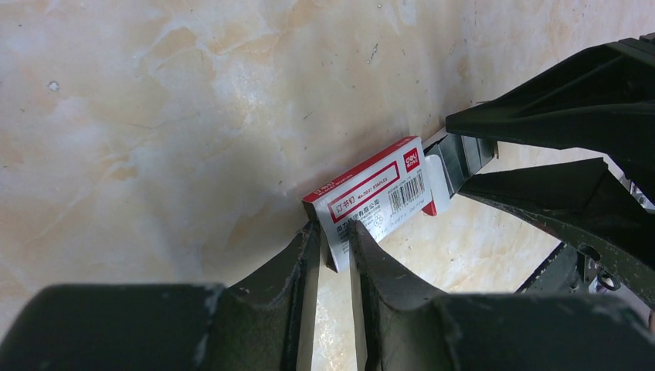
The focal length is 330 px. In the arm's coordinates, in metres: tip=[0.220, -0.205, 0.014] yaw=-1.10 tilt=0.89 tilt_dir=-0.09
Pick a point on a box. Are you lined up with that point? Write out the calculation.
Box: at (378, 193)
Where the gripper would land, going straight down: (332, 228)
Gap right in the image ~ 0.024 m
Gap up in the image ~ 0.015 m
Image right, in the arm's axes = (cos(yaw), sin(yaw)) = (cos(-1.10), sin(-1.10)) = (0.454, -0.891)
Image up, in the arm's axes = (-sin(yaw), cos(yaw)) = (0.891, 0.454)
Move = gap right * image right + gap up * image up = 0.024 * (0.454, -0.891) + 0.015 * (0.891, 0.454) = (0.024, -0.015) m
New position = tip + move = (0.220, -0.205) + (0.024, -0.015) = (0.244, -0.220) m
Distance to move = sqrt(0.024**2 + (-0.015)**2) = 0.028 m
Lined up (within 0.02 m)? 0.028 >= 0.02, so no
